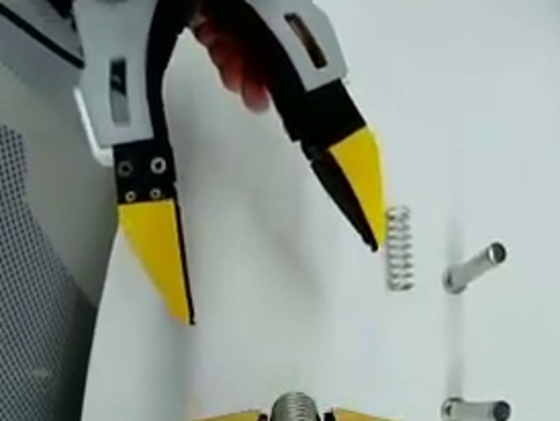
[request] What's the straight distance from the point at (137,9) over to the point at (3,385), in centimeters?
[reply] roughly 21.4 centimetres
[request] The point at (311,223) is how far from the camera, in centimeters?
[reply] roughly 27.0 centimetres
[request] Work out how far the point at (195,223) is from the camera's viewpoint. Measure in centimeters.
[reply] roughly 26.8 centimetres
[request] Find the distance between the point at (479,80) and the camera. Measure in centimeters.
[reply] roughly 33.1 centimetres
